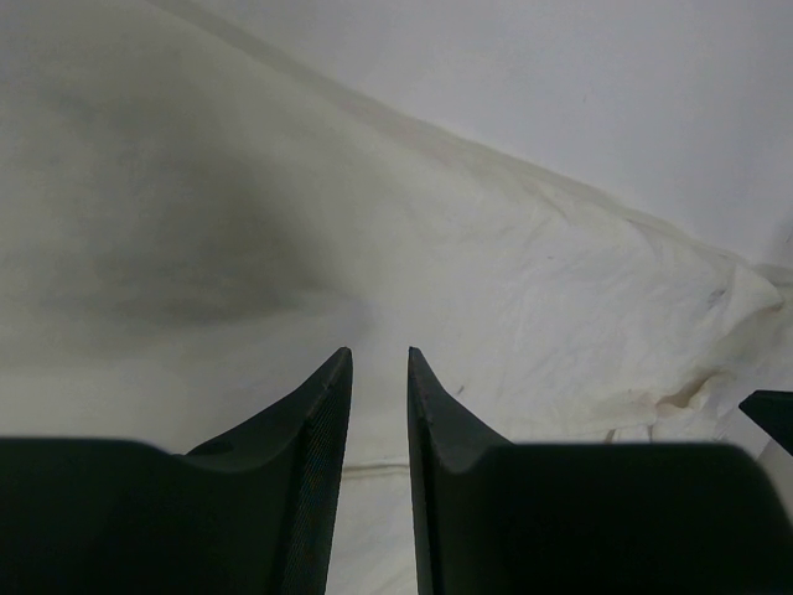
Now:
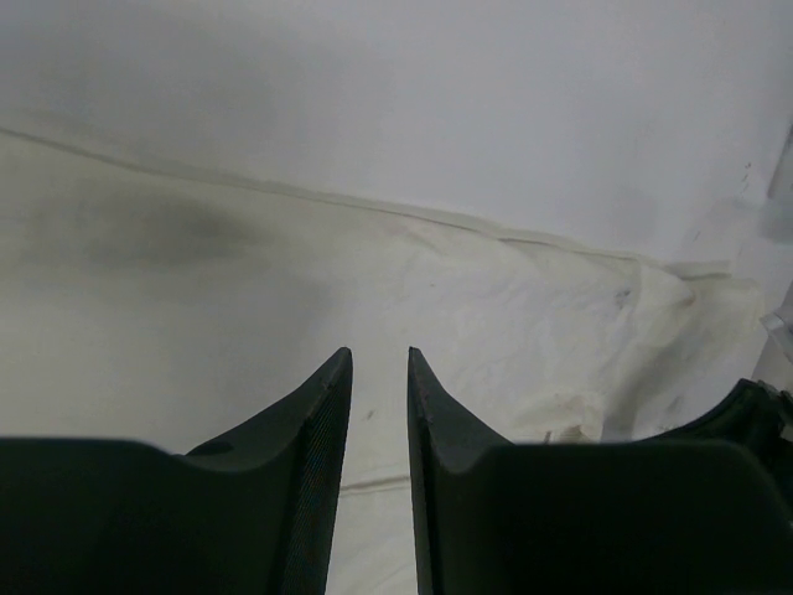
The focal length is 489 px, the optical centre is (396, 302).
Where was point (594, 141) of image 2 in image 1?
[726, 122]
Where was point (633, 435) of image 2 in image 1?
[690, 440]
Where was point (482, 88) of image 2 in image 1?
[637, 46]
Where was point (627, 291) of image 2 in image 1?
[722, 290]
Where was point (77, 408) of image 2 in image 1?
[188, 351]
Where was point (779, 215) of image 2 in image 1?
out of view
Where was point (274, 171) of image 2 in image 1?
[422, 112]
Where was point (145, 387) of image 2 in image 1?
[257, 336]
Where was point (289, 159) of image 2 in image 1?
[438, 100]
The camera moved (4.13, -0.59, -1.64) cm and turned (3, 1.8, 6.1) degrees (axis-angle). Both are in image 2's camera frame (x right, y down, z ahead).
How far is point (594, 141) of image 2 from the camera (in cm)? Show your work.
Same point in image 1: (726, 122)
Lens distortion: small
With the camera's turn undone = (726, 122) rotated by (-3, -1.8, -6.1) degrees = (679, 122)
Parallax in x = 679 - 594 = 85 px
Pixels from centre = 679 - 396 = 283 px
Depth = (focal length * move right - pixels from centre * move ahead) / parallax = (489 * 4.13 - 283 * (-1.64)) / 85 = (2019.57 - (-464.12)) / 85 = 2483.69 / 85 = 29.2 cm
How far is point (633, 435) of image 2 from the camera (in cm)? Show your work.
Same point in image 1: (690, 440)
Lens distortion: small
With the camera's turn undone = (690, 440) rotated by (-3, -1.8, -6.1) degrees = (688, 434)
Parallax in x = 688 - 633 = 55 px
Pixels from centre = 688 - 396 = 292 px
Depth = (focal length * move right - pixels from centre * move ahead) / parallax = (489 * 4.13 - 292 * (-1.64)) / 55 = (2019.57 - (-478.88)) / 55 = 2498.45 / 55 = 45.4 cm
